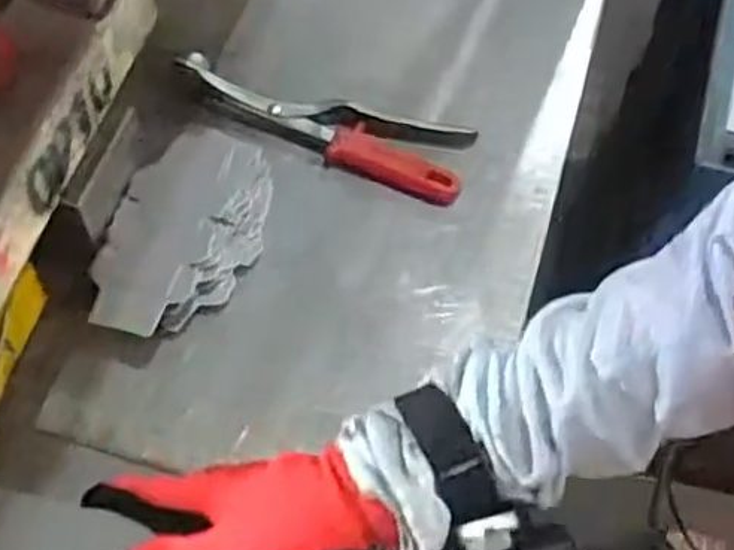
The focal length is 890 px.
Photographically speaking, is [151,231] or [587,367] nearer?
[587,367]

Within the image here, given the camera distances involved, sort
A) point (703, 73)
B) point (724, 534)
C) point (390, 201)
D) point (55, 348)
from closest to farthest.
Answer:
1. point (55, 348)
2. point (390, 201)
3. point (724, 534)
4. point (703, 73)

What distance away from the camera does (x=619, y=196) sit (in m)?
1.84

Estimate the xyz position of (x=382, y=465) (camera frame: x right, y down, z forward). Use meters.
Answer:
(0.007, 0.081, 0.373)

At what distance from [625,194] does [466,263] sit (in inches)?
53.09

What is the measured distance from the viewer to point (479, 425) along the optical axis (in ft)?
1.23

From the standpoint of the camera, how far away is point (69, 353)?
1.723 feet

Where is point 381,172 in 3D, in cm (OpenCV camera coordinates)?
(1.0, -7.0, 61.2)

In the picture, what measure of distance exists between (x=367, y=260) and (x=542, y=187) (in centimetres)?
13.5

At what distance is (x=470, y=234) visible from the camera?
0.60 metres

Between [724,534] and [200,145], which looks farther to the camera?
[724,534]

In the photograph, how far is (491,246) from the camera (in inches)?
23.42

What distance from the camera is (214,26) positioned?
2.365ft

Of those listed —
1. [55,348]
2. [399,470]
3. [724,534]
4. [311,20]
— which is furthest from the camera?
[724,534]

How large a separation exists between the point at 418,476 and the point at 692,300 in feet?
0.44

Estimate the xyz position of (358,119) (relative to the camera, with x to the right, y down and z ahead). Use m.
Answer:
(-0.006, -0.107, 0.621)

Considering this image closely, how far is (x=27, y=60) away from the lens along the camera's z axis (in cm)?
48.4

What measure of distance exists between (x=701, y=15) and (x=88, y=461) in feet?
4.76

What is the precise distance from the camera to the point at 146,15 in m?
0.55

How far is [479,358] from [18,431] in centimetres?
27.7

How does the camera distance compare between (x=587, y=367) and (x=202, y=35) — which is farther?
(x=202, y=35)

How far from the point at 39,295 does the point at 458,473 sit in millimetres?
277

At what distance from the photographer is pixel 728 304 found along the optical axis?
1.171ft
